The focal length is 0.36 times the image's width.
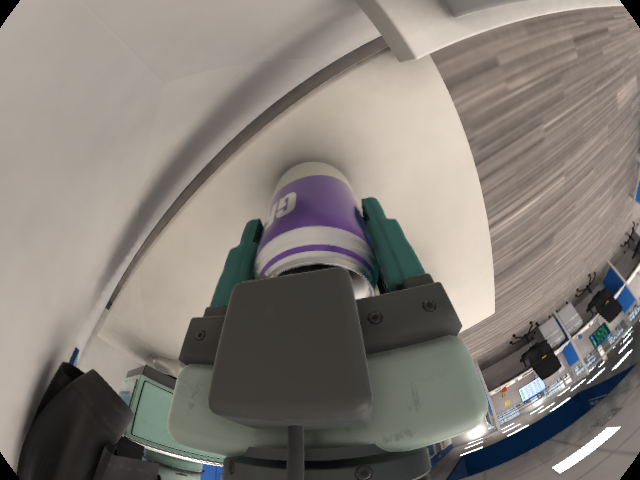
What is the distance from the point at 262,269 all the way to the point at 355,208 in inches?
2.54

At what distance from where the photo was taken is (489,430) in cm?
928.3

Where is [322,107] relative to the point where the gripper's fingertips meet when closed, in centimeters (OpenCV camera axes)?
(0.6, -9.2, 0.1)

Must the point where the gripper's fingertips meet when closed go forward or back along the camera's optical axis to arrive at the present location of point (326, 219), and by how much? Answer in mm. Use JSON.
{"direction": "back", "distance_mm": 53}

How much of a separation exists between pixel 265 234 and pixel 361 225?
0.162ft

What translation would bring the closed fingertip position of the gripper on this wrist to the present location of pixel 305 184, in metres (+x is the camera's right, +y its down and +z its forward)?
(-0.004, -0.023, -0.021)

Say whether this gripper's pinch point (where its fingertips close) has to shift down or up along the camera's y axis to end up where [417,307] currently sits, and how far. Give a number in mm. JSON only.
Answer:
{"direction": "down", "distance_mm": 31}

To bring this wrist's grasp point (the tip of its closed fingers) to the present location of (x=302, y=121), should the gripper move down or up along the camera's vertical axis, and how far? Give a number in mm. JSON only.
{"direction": "up", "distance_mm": 83}

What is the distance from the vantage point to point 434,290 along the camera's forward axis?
0.226 ft

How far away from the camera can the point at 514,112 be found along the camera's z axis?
0.867 m

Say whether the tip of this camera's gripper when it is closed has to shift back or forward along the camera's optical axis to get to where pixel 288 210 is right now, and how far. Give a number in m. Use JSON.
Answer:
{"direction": "back", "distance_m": 0.042}

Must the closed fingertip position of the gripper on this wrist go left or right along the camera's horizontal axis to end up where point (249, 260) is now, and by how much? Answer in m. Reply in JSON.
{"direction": "left", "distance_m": 0.033}

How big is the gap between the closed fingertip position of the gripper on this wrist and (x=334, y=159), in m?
0.066

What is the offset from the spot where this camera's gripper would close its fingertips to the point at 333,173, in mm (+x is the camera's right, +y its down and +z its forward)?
(14, -38, 3)

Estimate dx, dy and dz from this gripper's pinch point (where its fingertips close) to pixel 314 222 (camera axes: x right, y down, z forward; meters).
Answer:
(0.002, 0.002, -0.056)

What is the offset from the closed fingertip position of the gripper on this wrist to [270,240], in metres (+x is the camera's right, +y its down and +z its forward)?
(-0.018, 0.010, -0.054)

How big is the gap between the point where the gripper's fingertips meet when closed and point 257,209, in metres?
0.078

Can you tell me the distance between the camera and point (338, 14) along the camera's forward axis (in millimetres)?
135

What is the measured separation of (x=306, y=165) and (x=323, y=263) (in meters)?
0.102

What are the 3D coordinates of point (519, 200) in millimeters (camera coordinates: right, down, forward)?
(1453, -288, 1227)
